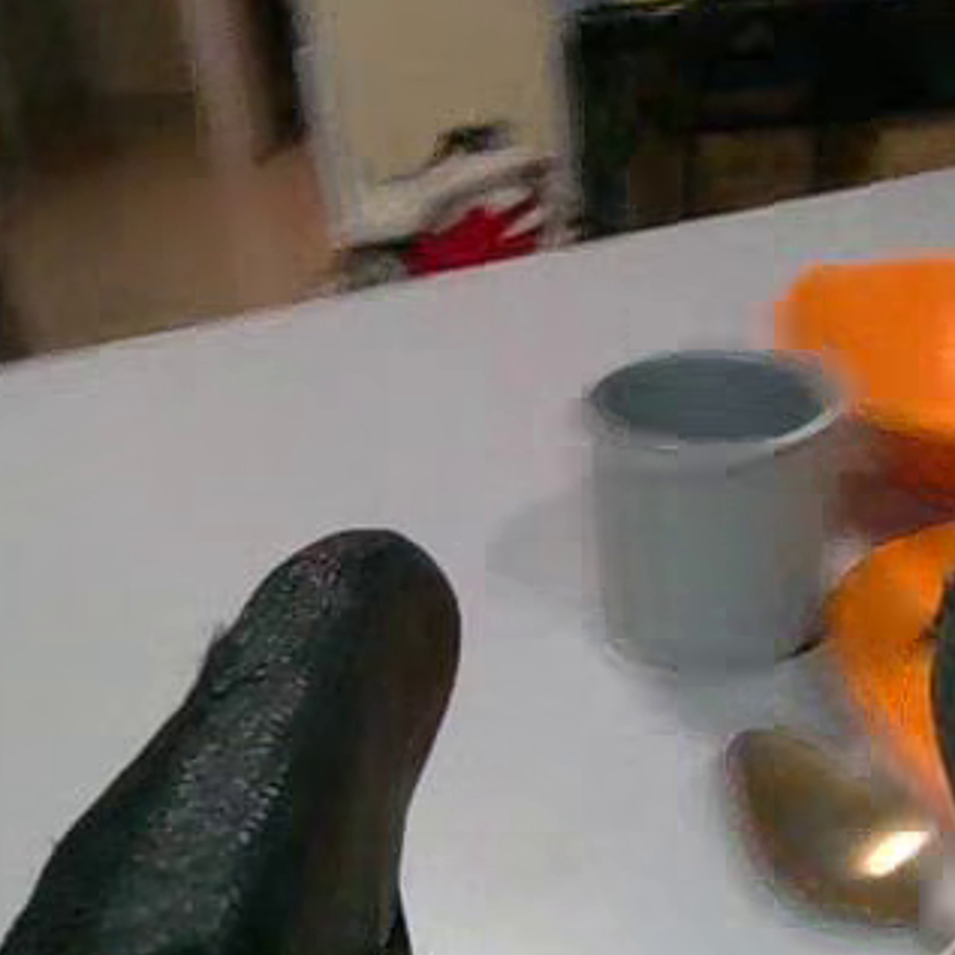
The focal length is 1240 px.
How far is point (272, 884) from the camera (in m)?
0.062
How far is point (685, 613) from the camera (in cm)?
37.8
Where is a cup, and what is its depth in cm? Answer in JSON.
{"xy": [709, 507], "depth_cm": 35.8}
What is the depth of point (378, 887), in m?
0.078
